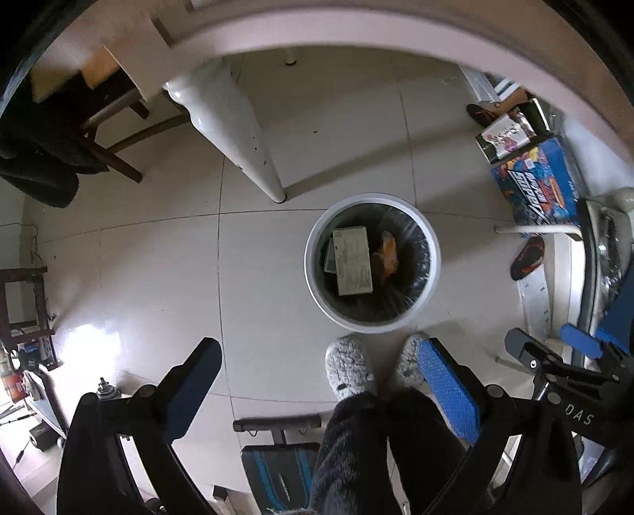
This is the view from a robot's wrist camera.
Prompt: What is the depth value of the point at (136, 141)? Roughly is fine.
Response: Maybe 47 cm.

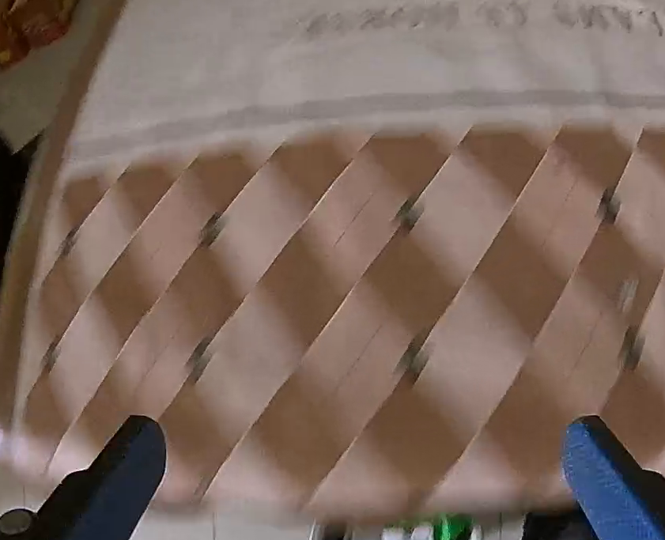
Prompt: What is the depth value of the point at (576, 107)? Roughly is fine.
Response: Maybe 26 cm.

